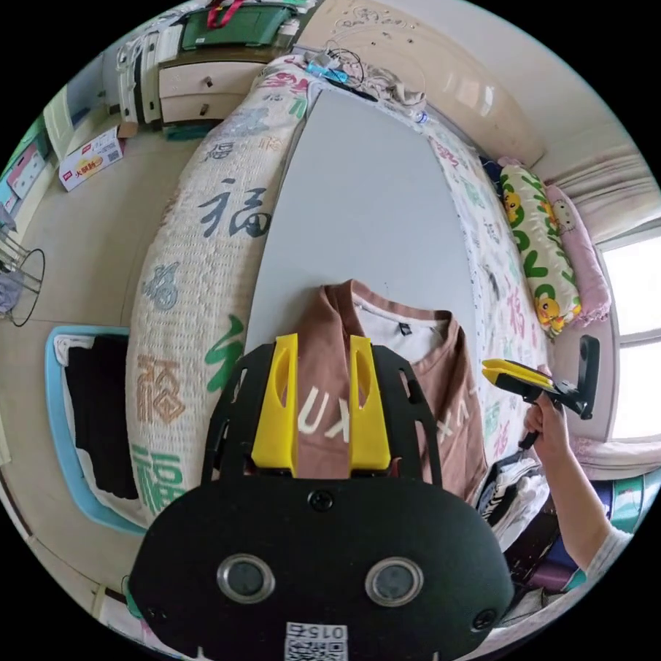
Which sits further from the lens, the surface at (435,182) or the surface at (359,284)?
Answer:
surface at (435,182)
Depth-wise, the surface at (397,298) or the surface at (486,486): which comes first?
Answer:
surface at (397,298)
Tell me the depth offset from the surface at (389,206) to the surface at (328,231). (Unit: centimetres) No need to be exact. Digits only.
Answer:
-7
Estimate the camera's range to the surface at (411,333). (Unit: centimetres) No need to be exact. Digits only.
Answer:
32
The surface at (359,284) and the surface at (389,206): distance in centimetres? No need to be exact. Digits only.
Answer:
22
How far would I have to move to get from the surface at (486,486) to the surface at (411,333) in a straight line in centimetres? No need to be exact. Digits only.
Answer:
56
